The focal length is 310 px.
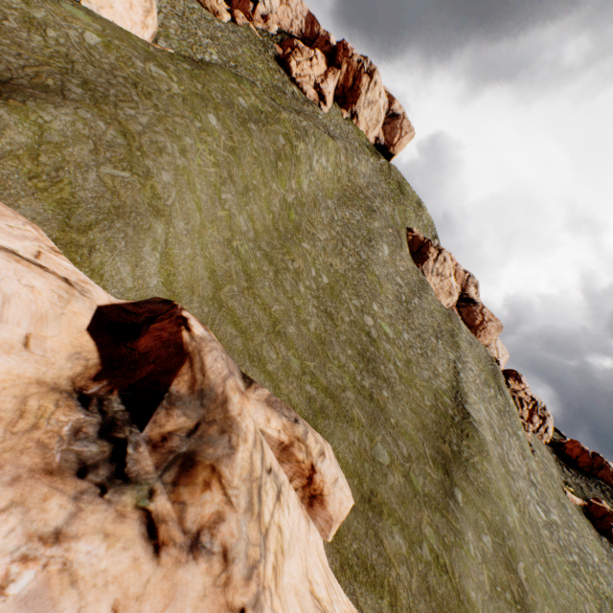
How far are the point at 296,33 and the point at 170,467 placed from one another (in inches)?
3240

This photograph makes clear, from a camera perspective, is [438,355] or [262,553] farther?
[438,355]

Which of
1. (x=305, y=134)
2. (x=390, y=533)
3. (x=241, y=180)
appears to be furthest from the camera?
(x=305, y=134)

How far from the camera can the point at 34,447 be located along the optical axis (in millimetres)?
6098

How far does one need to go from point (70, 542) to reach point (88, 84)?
17.8 m

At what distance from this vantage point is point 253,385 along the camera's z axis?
465 inches

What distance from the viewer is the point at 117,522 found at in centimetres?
609

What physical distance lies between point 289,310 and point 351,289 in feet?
35.7

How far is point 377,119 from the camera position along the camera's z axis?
67750mm

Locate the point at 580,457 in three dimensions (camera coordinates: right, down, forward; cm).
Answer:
(4485, 2466, 5009)

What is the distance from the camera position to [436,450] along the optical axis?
21484mm

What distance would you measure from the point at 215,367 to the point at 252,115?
2580cm

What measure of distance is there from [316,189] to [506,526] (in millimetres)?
33811

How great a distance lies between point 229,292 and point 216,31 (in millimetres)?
49141

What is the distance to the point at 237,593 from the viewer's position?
21.2 ft

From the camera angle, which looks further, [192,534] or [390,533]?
[390,533]

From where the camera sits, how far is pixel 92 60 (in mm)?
15531

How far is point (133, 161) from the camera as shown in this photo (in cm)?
1337

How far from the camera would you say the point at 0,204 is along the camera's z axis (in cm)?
932

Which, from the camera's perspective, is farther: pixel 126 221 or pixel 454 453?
pixel 454 453

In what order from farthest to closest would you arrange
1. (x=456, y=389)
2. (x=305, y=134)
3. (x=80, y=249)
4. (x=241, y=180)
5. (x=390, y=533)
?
(x=305, y=134) > (x=456, y=389) > (x=241, y=180) > (x=390, y=533) > (x=80, y=249)

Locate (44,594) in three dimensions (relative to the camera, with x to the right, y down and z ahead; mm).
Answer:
(-3973, 4365, 4648)

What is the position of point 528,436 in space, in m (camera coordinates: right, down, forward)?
(30.25, 17.70, 41.81)
